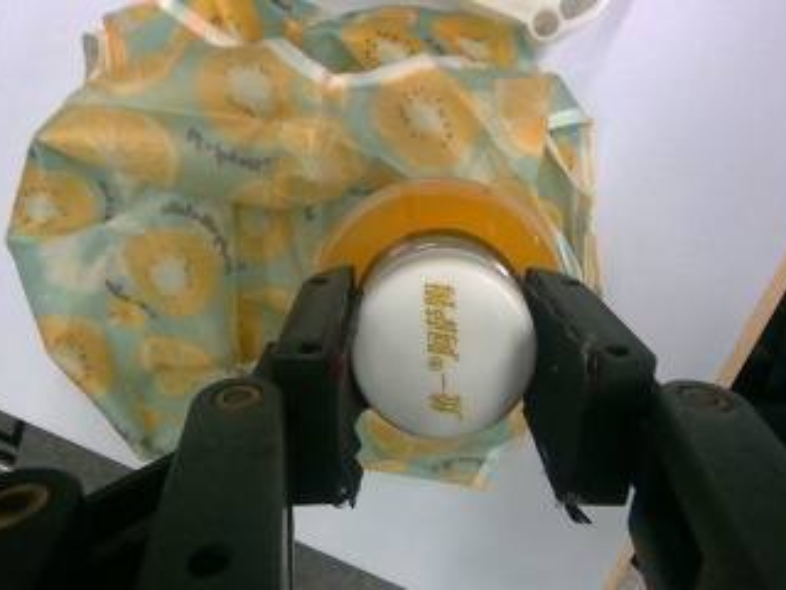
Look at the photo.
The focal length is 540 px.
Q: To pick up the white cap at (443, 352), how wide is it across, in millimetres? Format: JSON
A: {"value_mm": 30}
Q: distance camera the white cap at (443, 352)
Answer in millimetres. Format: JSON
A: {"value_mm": 91}
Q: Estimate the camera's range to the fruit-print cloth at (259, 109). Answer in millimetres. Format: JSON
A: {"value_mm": 231}
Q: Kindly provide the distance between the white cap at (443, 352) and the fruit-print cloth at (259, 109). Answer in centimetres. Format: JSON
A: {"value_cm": 17.9}
